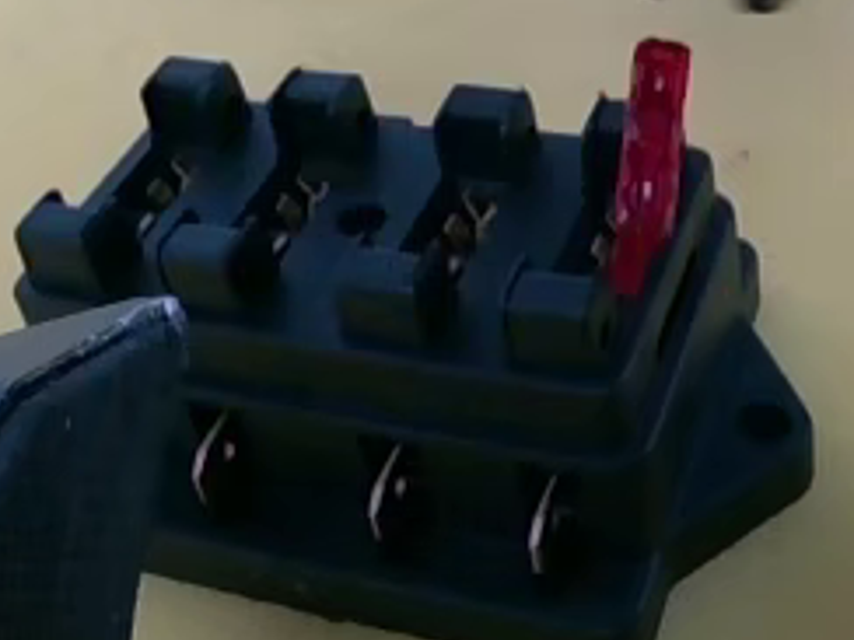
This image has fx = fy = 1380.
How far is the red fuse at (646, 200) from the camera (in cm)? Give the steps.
Actual size ~ 2.3 cm
Opposite edges: (635, 300), (664, 39)
Apparent size = sqrt((664 - 635)**2 + (300 - 39)**2) = 263 px
Distance from the camera = focal length * actual size / apparent size = 1380 * 2.3 / 263 = 12.1 cm
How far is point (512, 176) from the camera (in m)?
0.138
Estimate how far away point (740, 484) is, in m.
0.130
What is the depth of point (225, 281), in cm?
12.8
